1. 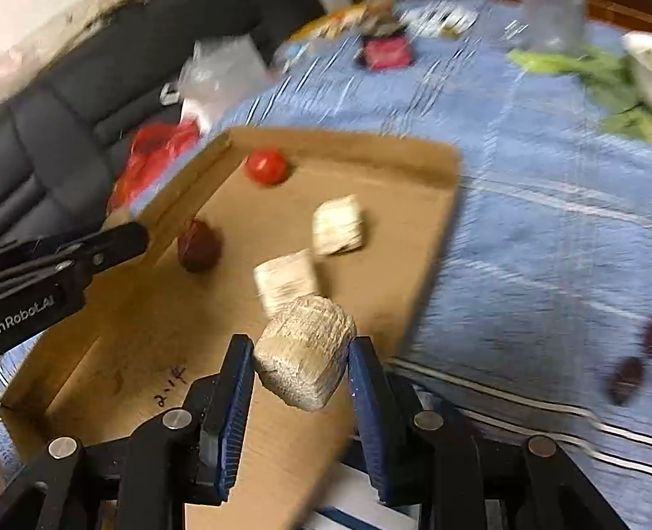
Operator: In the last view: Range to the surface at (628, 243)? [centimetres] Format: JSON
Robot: {"result_cm": 19.4}
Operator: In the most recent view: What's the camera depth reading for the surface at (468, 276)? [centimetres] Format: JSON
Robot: {"result_cm": 21.4}
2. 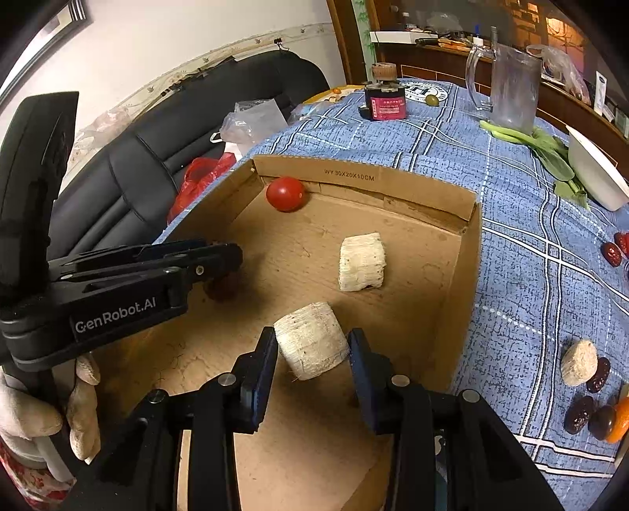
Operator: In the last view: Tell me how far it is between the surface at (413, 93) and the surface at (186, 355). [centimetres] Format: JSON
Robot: {"result_cm": 51.2}
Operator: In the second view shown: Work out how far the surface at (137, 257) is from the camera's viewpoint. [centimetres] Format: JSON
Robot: {"result_cm": 12.9}
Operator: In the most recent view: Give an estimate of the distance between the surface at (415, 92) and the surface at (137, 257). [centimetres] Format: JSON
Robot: {"result_cm": 49.4}
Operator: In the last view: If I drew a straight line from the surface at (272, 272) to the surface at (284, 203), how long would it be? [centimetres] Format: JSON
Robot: {"result_cm": 6.2}
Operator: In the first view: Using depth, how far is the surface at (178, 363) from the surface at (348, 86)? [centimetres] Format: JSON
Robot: {"result_cm": 31.2}
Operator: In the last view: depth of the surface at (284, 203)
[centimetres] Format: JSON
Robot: {"result_cm": 19.5}
